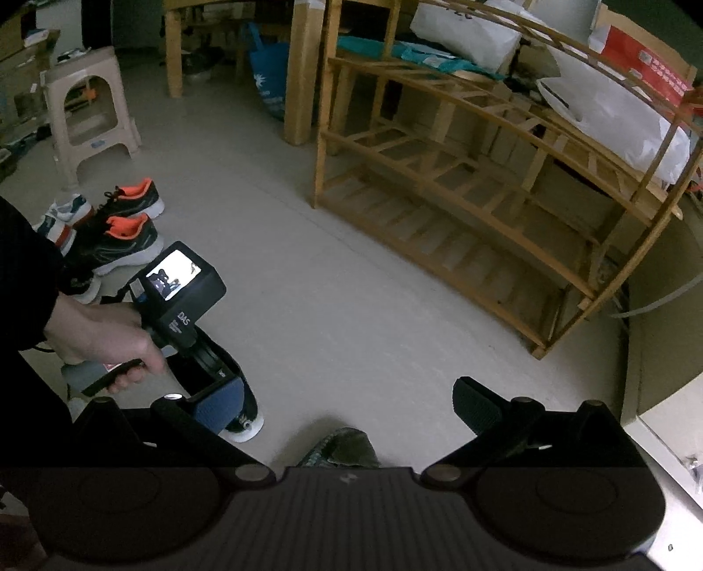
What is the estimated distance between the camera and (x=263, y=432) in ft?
1.60

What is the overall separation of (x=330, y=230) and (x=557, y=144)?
563 millimetres

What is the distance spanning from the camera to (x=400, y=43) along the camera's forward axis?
26.55 inches

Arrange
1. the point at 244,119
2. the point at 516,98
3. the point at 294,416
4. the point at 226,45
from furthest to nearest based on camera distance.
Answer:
the point at 226,45 > the point at 244,119 > the point at 516,98 > the point at 294,416

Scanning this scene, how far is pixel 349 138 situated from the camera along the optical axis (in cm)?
69.6

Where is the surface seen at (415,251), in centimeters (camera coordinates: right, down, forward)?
(15.9, -11.6, 74.8)

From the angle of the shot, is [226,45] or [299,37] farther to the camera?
[226,45]

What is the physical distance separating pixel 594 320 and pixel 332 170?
942 mm

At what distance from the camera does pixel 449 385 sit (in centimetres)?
58.7

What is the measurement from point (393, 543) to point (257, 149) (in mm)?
1205

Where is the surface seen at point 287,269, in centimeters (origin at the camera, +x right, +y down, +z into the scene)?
(-13.3, -6.8, 71.0)

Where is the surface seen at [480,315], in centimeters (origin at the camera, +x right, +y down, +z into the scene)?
(30.2, 3.3, 70.6)

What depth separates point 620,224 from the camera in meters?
0.53

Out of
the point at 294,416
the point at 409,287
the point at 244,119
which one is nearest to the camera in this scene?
the point at 294,416

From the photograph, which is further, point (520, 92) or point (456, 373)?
point (520, 92)

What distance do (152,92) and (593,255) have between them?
2.39 metres

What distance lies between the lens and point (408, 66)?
2.095ft

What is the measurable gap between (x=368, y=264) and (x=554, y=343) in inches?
18.16

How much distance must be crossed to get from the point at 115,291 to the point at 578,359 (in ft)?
3.69

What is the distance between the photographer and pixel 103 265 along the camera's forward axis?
617 millimetres

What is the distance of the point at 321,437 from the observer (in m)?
0.50

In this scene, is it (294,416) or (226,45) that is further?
(226,45)

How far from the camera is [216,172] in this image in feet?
3.04
